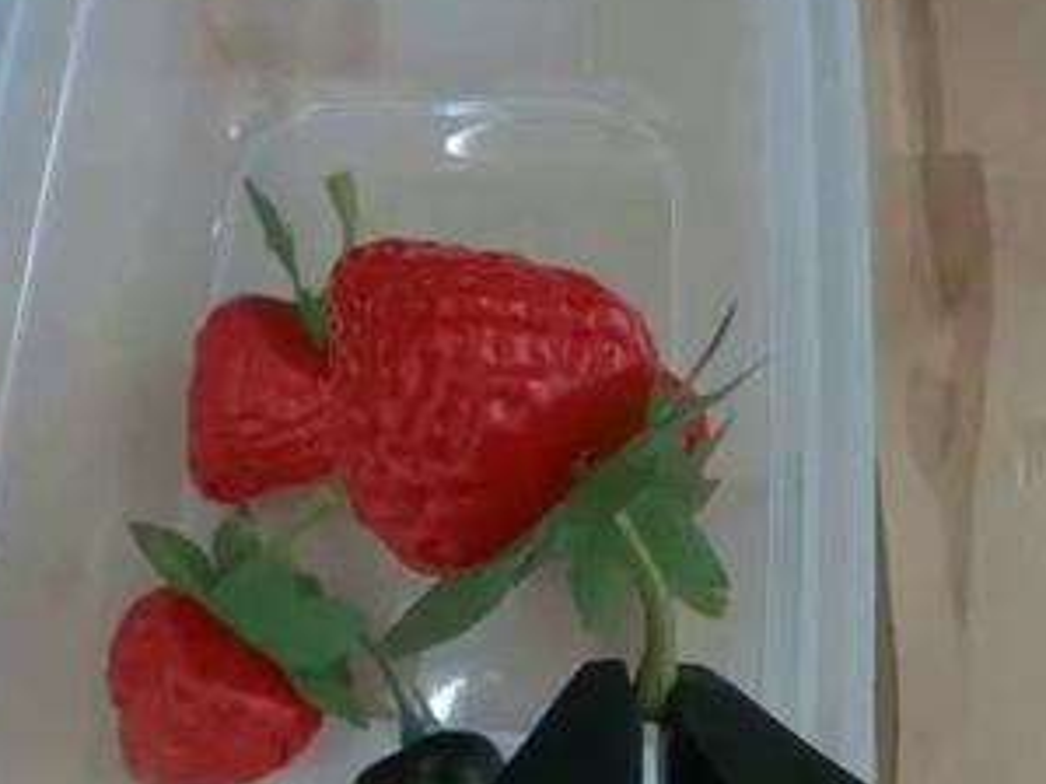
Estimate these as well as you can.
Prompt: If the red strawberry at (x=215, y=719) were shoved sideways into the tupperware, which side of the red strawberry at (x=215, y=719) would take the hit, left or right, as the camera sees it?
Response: right

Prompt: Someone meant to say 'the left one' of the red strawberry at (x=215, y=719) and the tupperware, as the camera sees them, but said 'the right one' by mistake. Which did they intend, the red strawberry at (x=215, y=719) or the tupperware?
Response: the red strawberry

